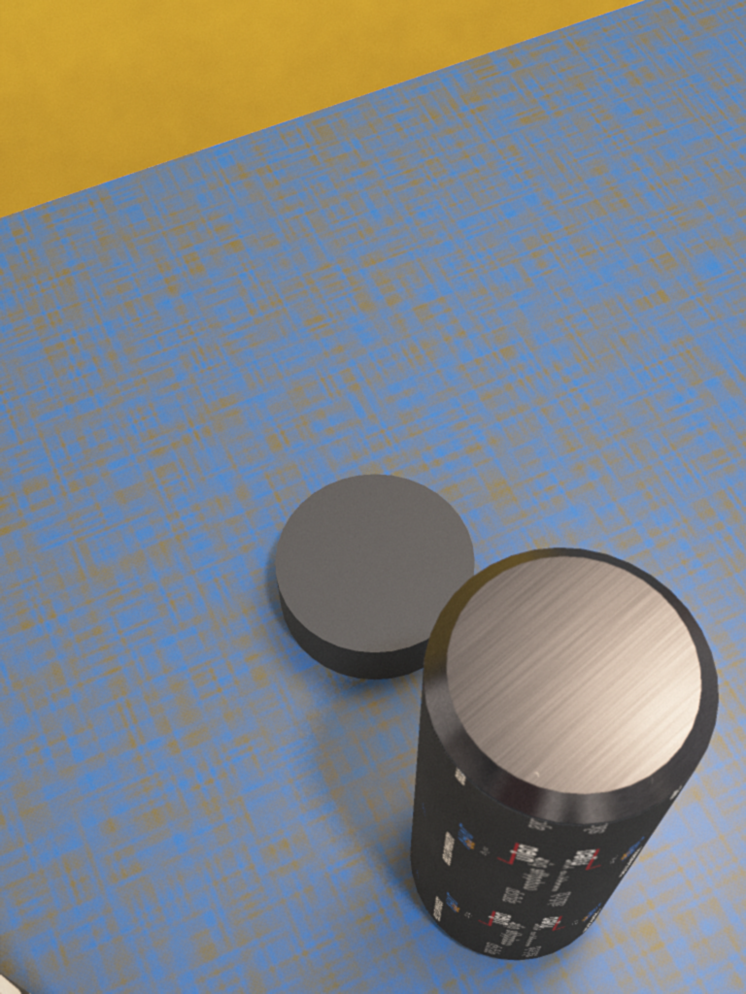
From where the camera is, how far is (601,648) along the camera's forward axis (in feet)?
0.769

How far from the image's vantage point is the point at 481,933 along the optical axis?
1.027 ft

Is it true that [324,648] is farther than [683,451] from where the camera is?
No

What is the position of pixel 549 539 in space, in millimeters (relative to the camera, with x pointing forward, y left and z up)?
(396, -53, -13)

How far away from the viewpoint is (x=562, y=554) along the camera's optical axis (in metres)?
0.244

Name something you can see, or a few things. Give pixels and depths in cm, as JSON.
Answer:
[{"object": "cap", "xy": [370, 573], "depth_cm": 36.8}]

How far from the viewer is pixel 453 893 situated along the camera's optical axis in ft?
0.977

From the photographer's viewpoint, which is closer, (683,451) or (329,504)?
(329,504)

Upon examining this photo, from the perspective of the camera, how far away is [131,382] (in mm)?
426

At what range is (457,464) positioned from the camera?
1.344 ft

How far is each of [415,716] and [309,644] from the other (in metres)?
0.036

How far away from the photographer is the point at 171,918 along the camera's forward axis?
0.342 metres

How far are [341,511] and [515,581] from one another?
14.2 cm

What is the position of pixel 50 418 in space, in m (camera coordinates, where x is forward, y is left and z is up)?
(0.419, 0.103, 0.025)

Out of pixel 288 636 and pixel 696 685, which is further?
pixel 288 636

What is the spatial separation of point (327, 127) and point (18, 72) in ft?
0.473

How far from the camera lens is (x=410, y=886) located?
1.134 feet

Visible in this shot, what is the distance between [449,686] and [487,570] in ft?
0.085
